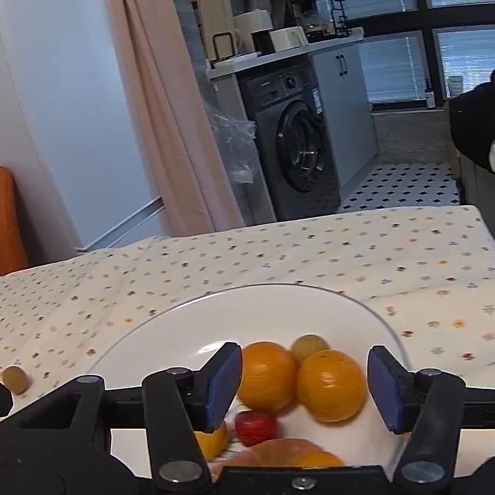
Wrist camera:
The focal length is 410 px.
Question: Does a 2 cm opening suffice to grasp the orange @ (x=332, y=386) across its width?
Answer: No.

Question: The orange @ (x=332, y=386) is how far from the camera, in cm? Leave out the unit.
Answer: 20.3

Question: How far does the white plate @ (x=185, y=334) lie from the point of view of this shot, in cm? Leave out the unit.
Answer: 28.5

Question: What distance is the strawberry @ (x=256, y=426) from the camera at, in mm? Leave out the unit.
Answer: 204

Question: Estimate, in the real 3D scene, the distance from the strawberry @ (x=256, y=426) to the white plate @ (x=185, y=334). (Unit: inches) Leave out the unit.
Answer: 4.2

